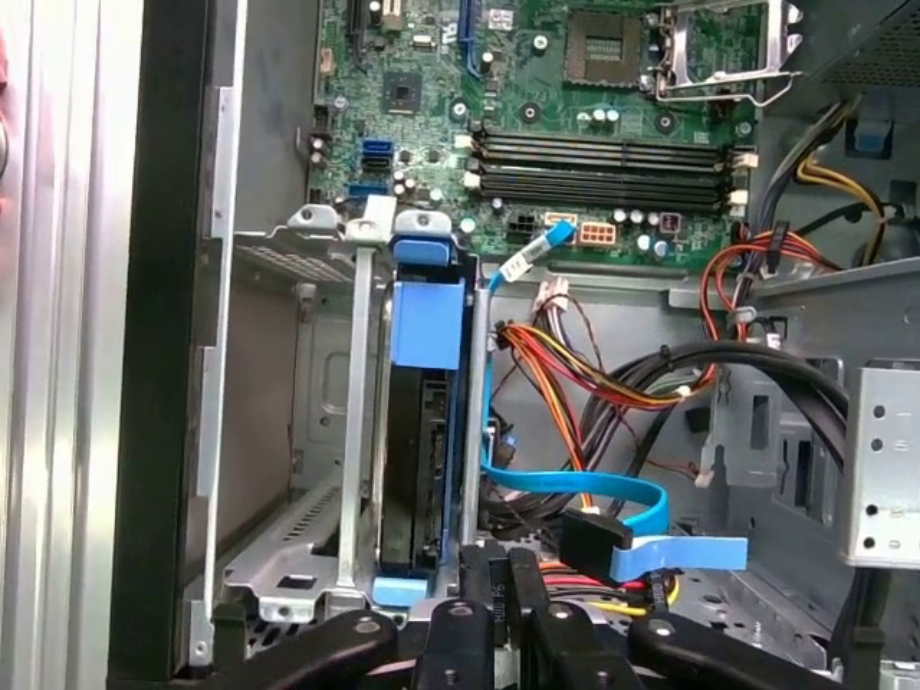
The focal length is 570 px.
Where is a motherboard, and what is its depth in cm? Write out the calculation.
Pixel: (509, 115)
Opposite edges: (313, 125), (754, 137)
Apparent size = √((754 − 313)² + (137 − 125)²) = 441 px
Real size ≈ 24.2 cm
Depth = focal length × real size / apparent size = 570 × 24.2 / 441 = 31.3 cm
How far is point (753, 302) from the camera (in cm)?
29.4
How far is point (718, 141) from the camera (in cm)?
31.1
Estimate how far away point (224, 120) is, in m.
0.165
